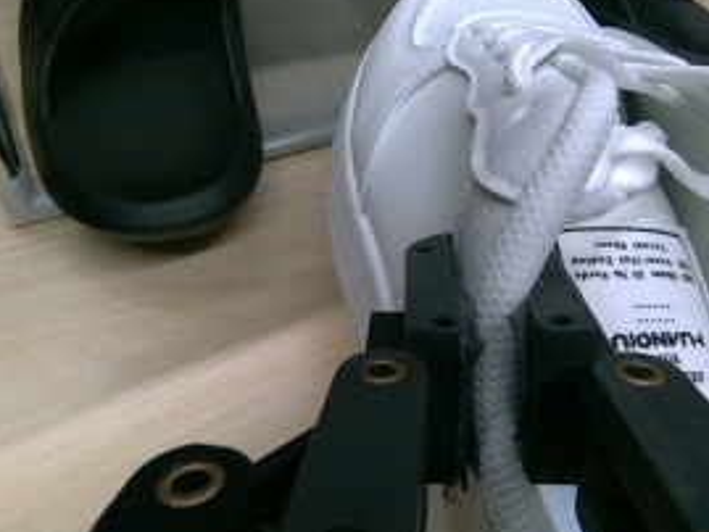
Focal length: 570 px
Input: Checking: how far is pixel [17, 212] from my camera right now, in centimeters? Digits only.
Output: 25.9
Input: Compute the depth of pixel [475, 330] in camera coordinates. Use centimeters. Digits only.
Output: 8.9
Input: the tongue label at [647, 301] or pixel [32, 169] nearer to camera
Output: tongue label at [647, 301]
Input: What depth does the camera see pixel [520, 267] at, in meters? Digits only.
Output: 0.089
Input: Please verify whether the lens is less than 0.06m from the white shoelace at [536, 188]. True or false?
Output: False
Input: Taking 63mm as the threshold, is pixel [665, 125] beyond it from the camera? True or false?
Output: True
